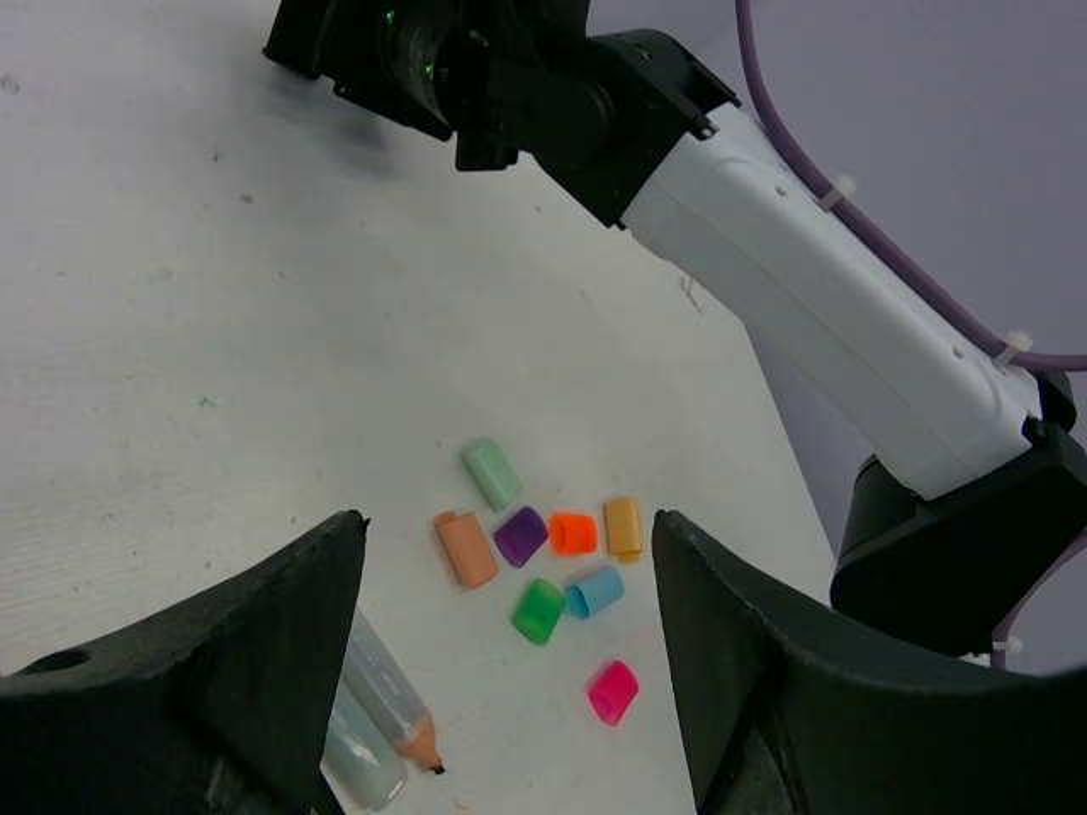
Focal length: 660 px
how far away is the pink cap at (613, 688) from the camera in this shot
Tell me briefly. Roughly 16.4 inches.
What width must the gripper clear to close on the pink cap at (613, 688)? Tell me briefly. Around 1.0 inches, I'd say.
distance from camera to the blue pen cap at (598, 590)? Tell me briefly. Roughly 16.9 inches.
